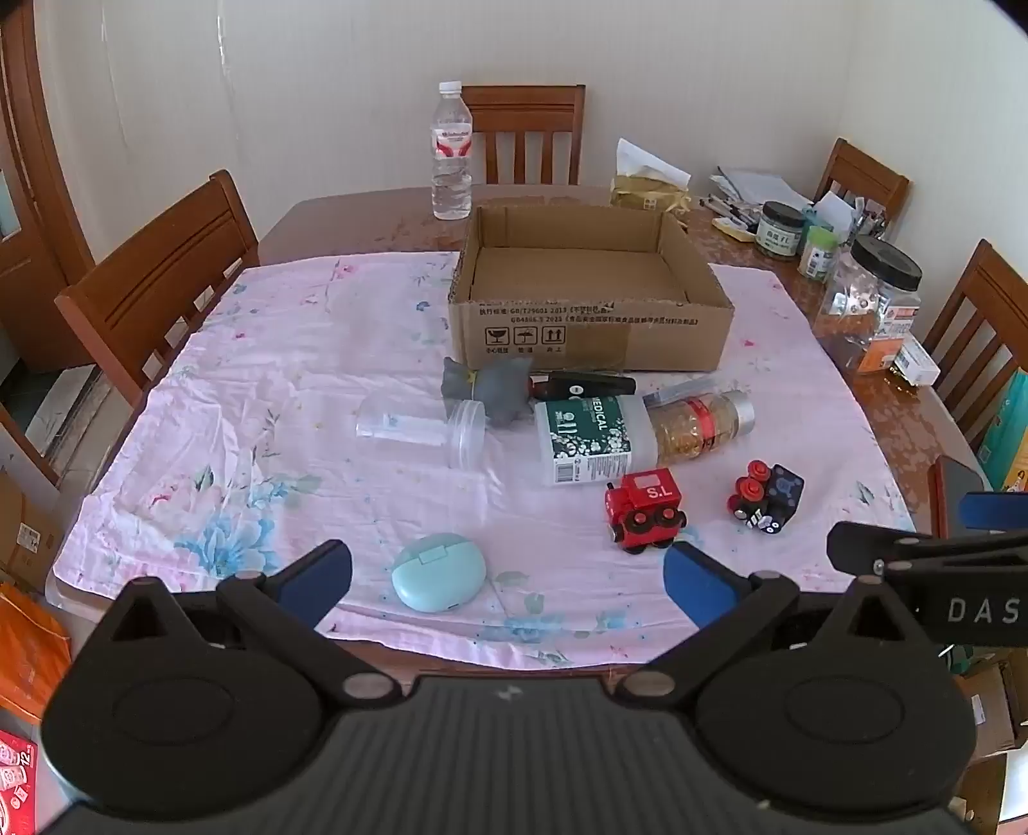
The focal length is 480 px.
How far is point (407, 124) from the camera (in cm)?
122.5
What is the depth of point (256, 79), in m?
1.036
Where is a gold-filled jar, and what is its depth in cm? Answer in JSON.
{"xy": [701, 421], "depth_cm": 33.8}
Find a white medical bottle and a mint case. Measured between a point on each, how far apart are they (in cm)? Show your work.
White medical bottle: at (588, 437), depth ≈ 32.9 cm
Mint case: at (437, 571), depth ≈ 28.3 cm
Difference in the image plane ≈ 12.8 cm
Depth difference = 32.9 − 28.3 = 4.6 cm
Straight-line distance = √(difference in the image plane² + depth difference²) = √(12.8² + 4.6²) = 13.6 cm
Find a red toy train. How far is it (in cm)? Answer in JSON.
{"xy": [643, 510], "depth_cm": 30.6}
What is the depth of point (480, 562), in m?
0.296
